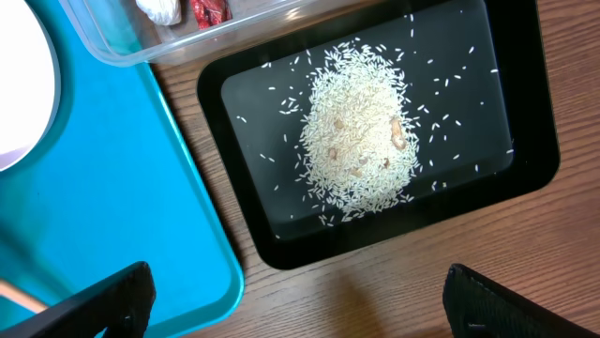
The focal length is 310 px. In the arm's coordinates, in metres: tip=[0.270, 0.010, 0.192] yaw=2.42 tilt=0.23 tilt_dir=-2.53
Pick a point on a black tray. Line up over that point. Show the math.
Black tray: at (507, 123)
Spot straight below the gripper: (287, 161)
Offset right in the image ≈ 0.209 m
Offset up in the image ≈ 0.038 m
Image right, in the arm's axes = (cos(yaw), sin(yaw)) = (cos(2.42), sin(2.42)) = (-0.751, 0.661)
Image up, in the arm's axes = (-sin(yaw), cos(yaw)) = (-0.661, -0.751)
Move = offset right * image right + offset up * image up = 0.209 * (-0.751, 0.661) + 0.038 * (-0.661, -0.751) = (-0.182, 0.110) m
Target = tip + move = (0.270, 0.010) + (-0.182, 0.110) = (0.088, 0.120) m
Length of the move = sqrt((-0.182)^2 + 0.110^2) = 0.213 m
Lined up before the move (within 0.02 m)? 0.213 >= 0.02, so no
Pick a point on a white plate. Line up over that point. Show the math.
White plate: at (30, 78)
Spot straight below the gripper: (287, 161)
Offset right in the image ≈ -0.223 m
Offset up in the image ≈ 0.074 m
Image right, in the arm's axes = (cos(yaw), sin(yaw)) = (cos(2.42), sin(2.42)) = (-0.751, 0.661)
Image up, in the arm's axes = (-sin(yaw), cos(yaw)) = (-0.661, -0.751)
Move = offset right * image right + offset up * image up = -0.223 * (-0.751, 0.661) + 0.074 * (-0.661, -0.751) = (0.119, -0.203) m
Target = tip + move = (0.270, 0.010) + (0.119, -0.203) = (0.389, -0.193) m
Length of the move = sqrt(0.119^2 + (-0.203)^2) = 0.235 m
Lined up before the move (within 0.02 m)? 0.235 >= 0.02, so no
